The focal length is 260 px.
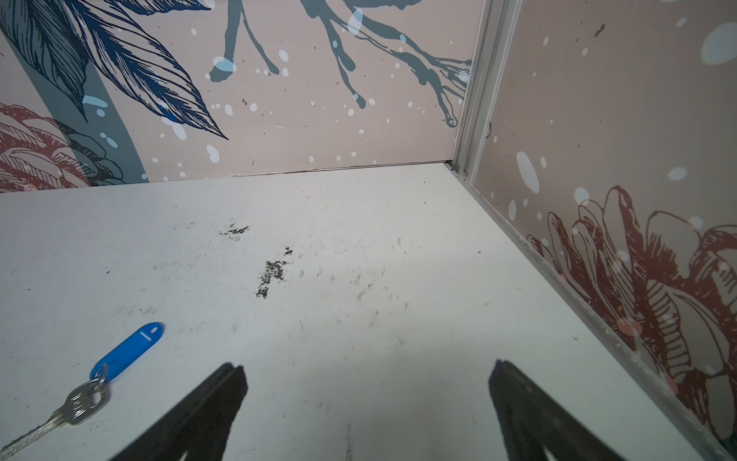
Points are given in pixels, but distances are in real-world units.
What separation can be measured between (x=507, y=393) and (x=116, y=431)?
0.237 m

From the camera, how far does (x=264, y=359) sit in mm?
205

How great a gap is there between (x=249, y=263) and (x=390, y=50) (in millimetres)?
359

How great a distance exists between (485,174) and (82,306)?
556 millimetres

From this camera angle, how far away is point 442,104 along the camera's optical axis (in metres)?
0.462

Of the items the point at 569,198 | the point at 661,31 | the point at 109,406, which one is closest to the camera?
the point at 109,406

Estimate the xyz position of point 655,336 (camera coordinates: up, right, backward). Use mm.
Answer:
(-95, 266, -238)

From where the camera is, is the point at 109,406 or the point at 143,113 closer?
the point at 109,406

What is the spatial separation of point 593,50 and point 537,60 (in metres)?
0.080

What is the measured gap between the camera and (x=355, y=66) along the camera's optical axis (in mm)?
410

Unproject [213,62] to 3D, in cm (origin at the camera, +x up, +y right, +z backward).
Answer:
(22.5, -22.6, -37.9)

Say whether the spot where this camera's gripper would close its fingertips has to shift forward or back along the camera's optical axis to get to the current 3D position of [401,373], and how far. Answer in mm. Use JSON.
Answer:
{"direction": "forward", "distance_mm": 104}

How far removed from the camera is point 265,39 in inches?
14.75

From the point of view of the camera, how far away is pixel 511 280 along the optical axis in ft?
0.889

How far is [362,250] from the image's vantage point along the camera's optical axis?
301 mm

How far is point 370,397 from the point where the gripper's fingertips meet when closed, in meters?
0.111

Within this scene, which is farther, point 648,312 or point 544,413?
point 648,312

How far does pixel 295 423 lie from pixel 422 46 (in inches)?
18.61

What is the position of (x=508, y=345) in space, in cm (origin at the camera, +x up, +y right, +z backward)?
(-9.3, 11.8, -21.6)

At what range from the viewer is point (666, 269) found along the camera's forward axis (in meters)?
0.224

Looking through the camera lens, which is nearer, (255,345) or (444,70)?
(255,345)

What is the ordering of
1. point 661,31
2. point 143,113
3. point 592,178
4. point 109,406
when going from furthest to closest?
point 143,113
point 592,178
point 661,31
point 109,406

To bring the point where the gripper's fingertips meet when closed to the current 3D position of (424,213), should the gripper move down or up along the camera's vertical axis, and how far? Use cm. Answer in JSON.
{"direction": "up", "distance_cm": 6.7}

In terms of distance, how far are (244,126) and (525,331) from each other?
1.532 feet

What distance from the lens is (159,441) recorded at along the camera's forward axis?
0.201ft

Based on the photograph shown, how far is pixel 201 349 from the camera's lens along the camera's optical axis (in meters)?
0.210

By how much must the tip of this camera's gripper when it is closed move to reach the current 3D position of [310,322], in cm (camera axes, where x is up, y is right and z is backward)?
(-3.0, -4.9, -13.6)
